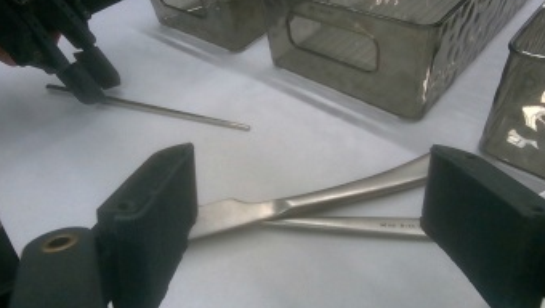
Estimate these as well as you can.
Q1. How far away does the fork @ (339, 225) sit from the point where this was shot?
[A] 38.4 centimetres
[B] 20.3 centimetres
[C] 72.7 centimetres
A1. [B]

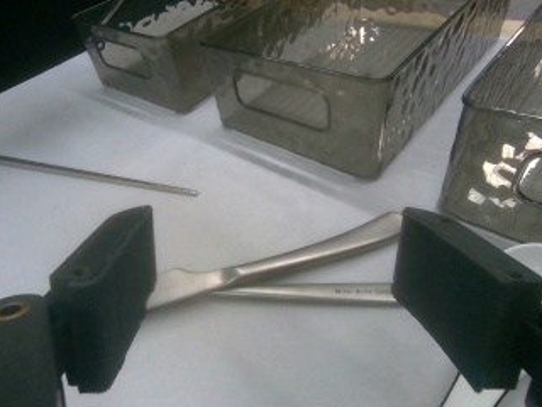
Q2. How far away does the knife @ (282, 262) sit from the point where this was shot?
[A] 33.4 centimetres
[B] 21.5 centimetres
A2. [B]

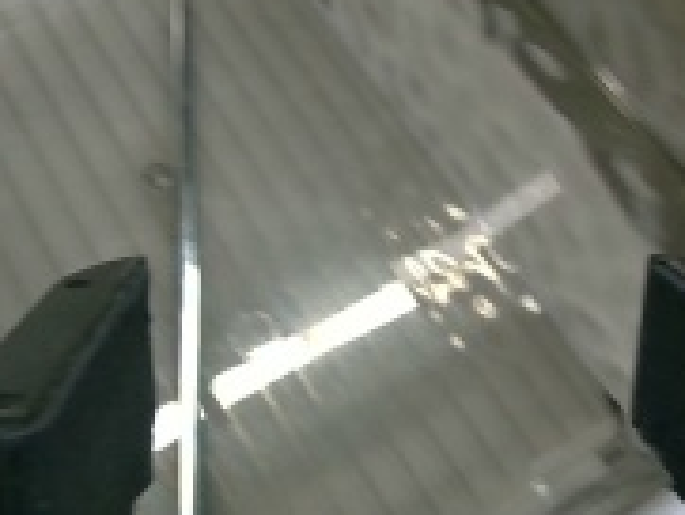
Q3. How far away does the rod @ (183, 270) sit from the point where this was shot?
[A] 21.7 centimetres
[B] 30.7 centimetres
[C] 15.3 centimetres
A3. [A]

